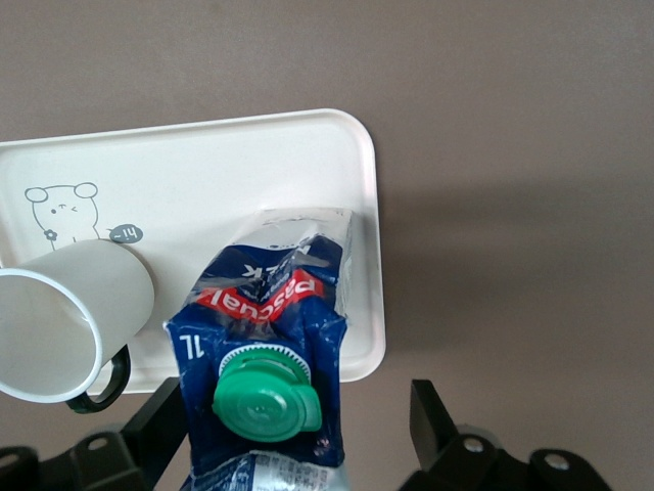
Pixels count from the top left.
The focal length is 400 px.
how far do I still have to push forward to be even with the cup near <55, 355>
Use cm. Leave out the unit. 12.8
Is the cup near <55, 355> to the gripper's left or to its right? left
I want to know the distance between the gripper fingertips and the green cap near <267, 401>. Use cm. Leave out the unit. 4.2
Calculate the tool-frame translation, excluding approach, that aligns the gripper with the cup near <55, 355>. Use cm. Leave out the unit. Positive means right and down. -19.3, 3.6
